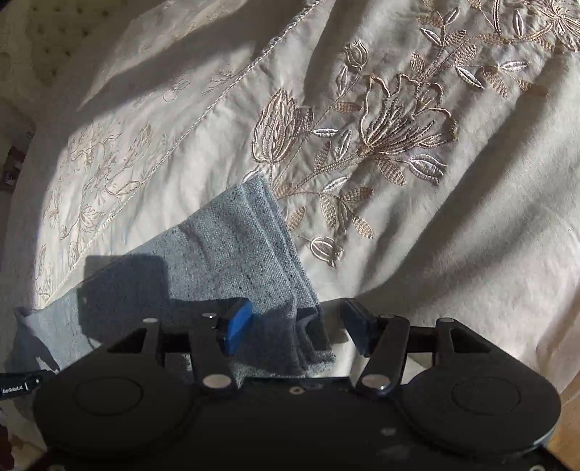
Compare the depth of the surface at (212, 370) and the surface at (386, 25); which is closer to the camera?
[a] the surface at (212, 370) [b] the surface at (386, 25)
[a] the surface at (212, 370)
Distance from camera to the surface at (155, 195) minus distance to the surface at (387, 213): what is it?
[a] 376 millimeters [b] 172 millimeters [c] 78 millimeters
[c] 78 millimeters
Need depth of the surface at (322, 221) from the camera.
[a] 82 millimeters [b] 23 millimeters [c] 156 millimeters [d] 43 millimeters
[c] 156 millimeters
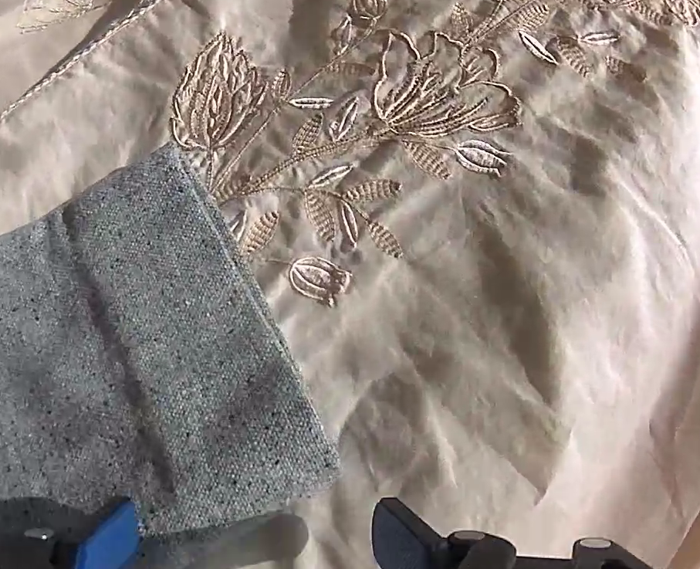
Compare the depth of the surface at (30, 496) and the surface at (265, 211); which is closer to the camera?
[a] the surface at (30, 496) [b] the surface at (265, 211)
[a] the surface at (30, 496)
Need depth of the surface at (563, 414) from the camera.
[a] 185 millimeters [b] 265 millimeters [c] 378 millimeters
[a] 185 millimeters
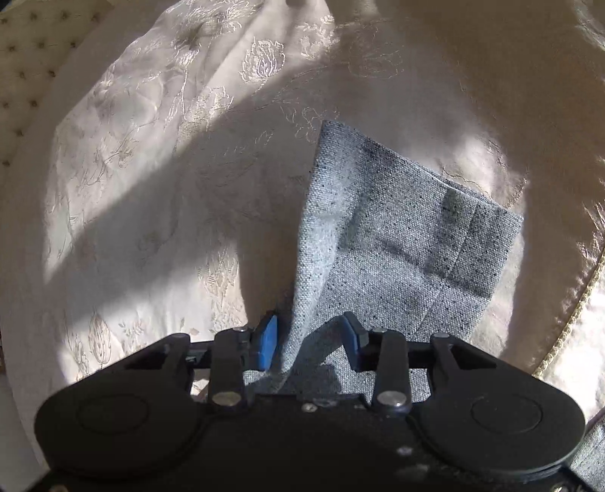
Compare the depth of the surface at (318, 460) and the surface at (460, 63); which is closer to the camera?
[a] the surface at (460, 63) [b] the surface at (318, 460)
[b] the surface at (318, 460)
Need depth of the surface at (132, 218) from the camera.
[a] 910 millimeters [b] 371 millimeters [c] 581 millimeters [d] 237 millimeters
[d] 237 millimeters
